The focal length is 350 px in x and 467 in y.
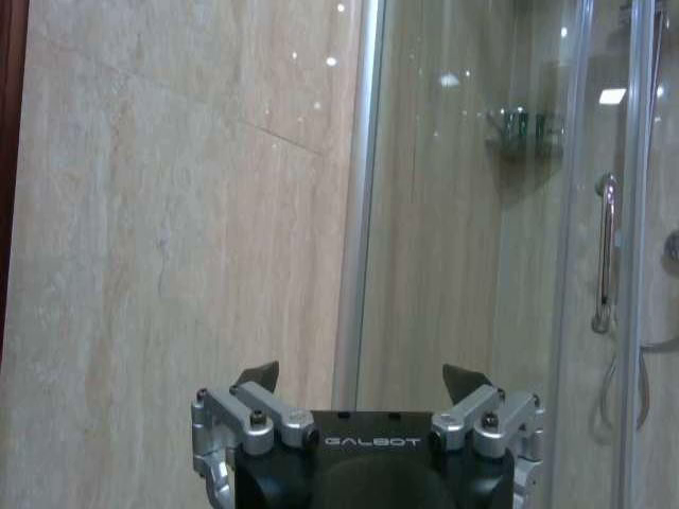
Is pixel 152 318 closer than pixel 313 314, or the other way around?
pixel 152 318

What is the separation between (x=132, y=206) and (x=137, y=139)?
62 mm

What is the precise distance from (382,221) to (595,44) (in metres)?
0.388

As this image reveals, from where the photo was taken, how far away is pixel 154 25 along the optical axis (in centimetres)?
43.4

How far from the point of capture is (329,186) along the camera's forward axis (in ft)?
2.112

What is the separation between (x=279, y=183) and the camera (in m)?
0.569

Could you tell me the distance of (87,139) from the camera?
391 millimetres

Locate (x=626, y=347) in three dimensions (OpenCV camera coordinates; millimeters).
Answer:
(349, 81, 423)

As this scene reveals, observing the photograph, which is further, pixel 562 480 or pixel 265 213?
pixel 265 213

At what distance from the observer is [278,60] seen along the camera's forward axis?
1.835 ft

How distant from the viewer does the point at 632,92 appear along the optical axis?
435mm

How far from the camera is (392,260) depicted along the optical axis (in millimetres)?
711

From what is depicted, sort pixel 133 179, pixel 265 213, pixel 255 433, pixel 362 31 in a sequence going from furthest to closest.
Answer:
pixel 362 31 → pixel 265 213 → pixel 133 179 → pixel 255 433

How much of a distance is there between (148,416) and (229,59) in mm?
385

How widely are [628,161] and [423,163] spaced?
13.01 inches

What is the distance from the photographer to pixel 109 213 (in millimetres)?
408

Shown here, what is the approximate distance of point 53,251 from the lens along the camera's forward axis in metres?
0.374

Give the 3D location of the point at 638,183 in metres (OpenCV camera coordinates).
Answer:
(0.371, -0.071, 0.432)

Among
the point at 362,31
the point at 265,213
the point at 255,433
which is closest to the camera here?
the point at 255,433

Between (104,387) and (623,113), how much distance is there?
2.277 feet

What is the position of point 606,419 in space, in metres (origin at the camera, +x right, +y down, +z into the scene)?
(0.325, 0.149, 0.424)

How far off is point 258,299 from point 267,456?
17.39 inches

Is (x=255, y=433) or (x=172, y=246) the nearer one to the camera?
(x=255, y=433)
